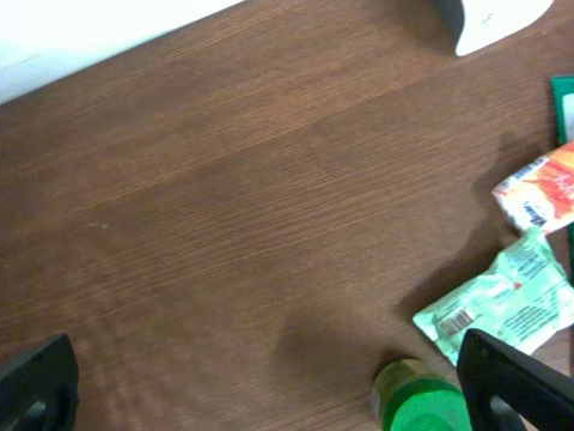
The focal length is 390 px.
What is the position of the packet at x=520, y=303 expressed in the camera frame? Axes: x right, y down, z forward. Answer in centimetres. 20.2, 7.0, 31.1
